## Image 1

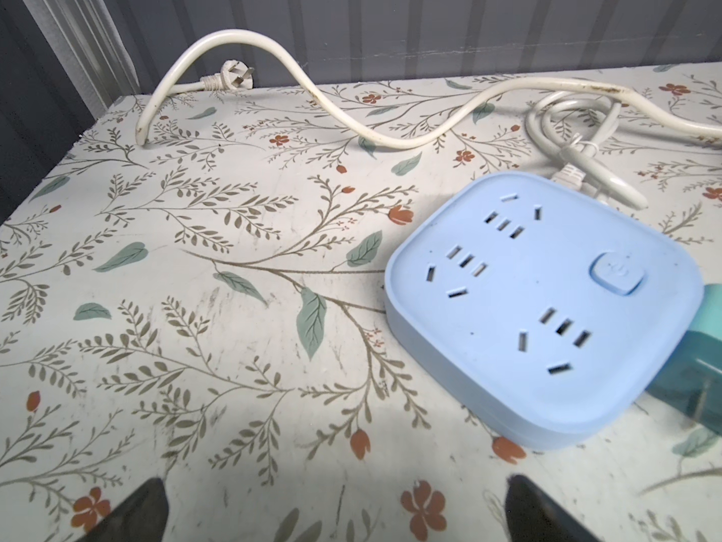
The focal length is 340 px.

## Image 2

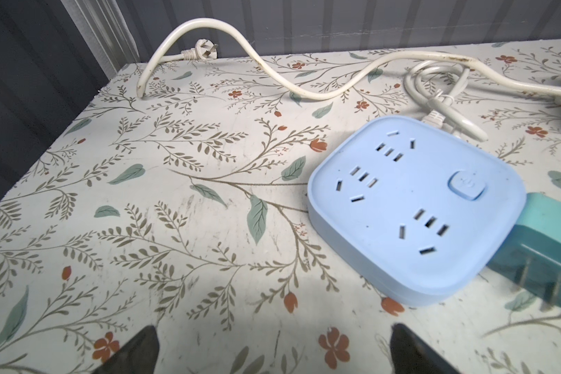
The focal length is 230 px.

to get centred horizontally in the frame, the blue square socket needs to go left.
